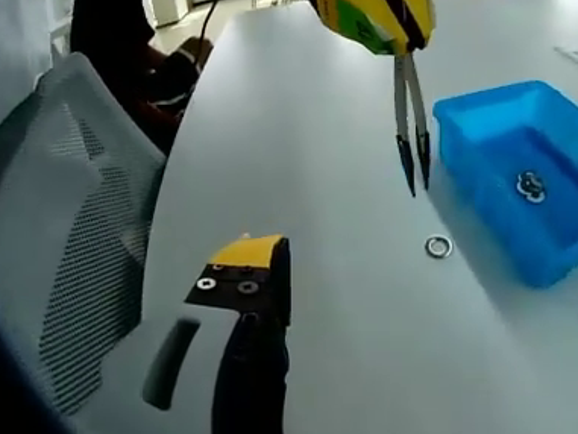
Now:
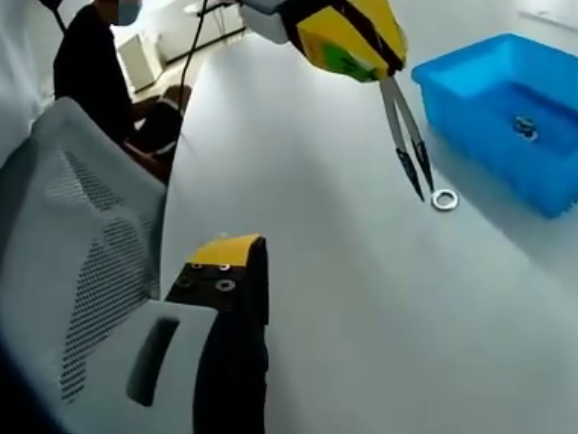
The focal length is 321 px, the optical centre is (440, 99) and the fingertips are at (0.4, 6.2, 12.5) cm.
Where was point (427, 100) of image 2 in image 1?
[442, 136]
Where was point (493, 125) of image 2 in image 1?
[502, 177]
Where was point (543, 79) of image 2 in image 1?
[562, 136]
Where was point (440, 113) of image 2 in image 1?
[453, 152]
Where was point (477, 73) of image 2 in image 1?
[497, 119]
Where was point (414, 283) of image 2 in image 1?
[393, 323]
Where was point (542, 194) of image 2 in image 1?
[532, 265]
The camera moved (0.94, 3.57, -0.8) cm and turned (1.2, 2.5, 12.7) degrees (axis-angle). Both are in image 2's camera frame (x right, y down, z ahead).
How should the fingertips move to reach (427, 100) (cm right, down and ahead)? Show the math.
In image 1: (442, 136)
Lens distortion: small
Corrected for the turn = (442, 136) rotated by (-1.2, -2.5, -12.7) degrees = (437, 143)
Shift in y = 143 - 100 = 43 px
Pixels from centre = 143 - 99 = 44 px
Depth = (focal length * move down - pixels from centre * move ahead) / shift = (321 * 3.57 - 44 * (-0.8)) / 43 = (1145.97 - (-35.2)) / 43 = 1181.17 / 43 = 27.5 cm
Right of the camera = (x - centre x) * depth / focal length = (427 - 440) * 27.5 / 321 = -1.1 cm
Down from the camera = (y - centre y) * depth / focal length = (100 - 99) * 27.5 / 321 = 0.1 cm
From the fingertips = (right, down, depth) - fingertips = (-1.1, 0.1, 27.5) - (0.4, 6.2, 12.5) = (-1.5, -6.1, 15.0) cm
Would the fingertips close on that exact spot? no
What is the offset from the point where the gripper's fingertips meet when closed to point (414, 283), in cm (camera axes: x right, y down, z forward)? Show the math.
In image 1: (393, 323)
Lens distortion: too large to triangulate
Estimated depth: about 16.0 cm
Right of the camera: about -1.4 cm
Down from the camera: about 10.4 cm
From the fingertips = (right, down, depth) - fingertips = (-1.4, 10.4, 16.0) - (0.4, 6.2, 12.5) = (-1.8, 4.2, 3.5) cm
Would the fingertips close on that exact spot? no
